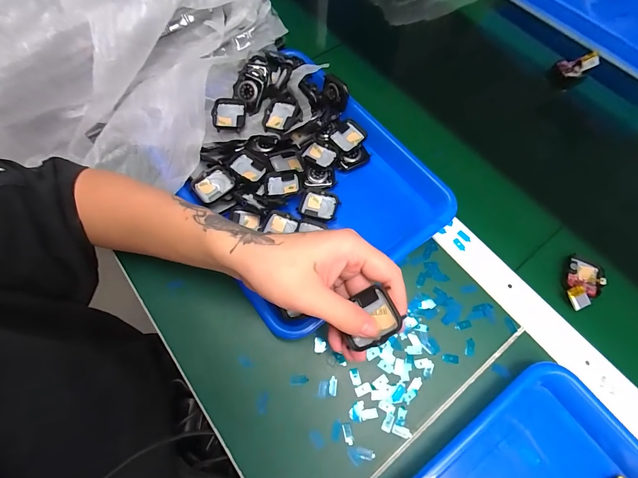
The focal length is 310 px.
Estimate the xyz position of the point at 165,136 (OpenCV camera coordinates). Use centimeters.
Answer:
(-18.0, -12.0, 36.7)

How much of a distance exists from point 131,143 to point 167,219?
0.172 m

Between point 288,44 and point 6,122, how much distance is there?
0.357 metres

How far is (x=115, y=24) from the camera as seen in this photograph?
1.070 ft

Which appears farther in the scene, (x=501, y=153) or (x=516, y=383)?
(x=501, y=153)

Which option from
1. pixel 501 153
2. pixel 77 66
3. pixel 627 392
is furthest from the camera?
pixel 501 153

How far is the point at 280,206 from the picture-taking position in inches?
14.31

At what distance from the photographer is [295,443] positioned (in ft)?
0.952

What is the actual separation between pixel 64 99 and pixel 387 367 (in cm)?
45.0

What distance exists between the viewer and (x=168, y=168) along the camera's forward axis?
0.366 m

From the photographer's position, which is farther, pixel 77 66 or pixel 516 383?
pixel 77 66

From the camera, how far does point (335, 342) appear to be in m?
0.250

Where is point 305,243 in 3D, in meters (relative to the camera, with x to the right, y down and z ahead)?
(-0.010, 0.003, 0.225)

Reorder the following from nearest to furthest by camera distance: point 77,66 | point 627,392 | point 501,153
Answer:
point 627,392
point 77,66
point 501,153

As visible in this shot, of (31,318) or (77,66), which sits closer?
(31,318)

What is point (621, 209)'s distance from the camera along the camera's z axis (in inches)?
20.03

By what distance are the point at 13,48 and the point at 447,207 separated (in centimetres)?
46.2

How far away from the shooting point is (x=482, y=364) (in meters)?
0.313

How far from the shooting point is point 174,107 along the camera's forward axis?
1.210ft

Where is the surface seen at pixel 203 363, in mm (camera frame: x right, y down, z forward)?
(-116, 125, 313)

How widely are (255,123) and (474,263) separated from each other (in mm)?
306

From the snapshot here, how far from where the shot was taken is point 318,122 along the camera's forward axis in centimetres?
37.5

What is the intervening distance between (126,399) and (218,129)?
0.300m
